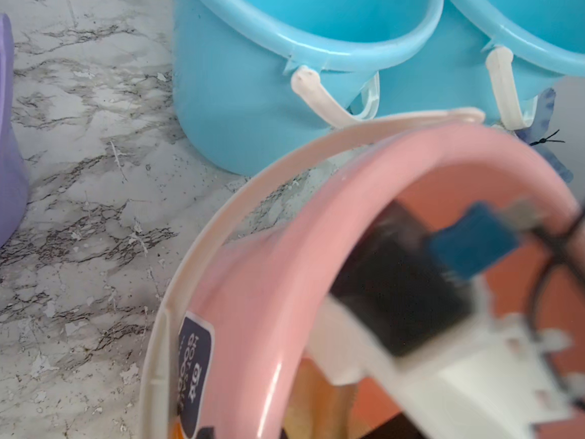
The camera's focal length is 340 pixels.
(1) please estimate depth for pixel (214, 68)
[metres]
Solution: 0.250 metres.
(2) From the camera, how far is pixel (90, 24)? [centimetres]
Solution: 37.2 centimetres.
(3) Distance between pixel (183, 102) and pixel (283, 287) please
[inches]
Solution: 10.9 inches.
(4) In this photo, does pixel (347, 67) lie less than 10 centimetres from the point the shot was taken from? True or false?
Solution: False.
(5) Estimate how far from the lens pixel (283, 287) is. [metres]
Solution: 0.076 metres.
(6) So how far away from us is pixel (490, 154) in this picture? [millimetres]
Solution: 126 millimetres.
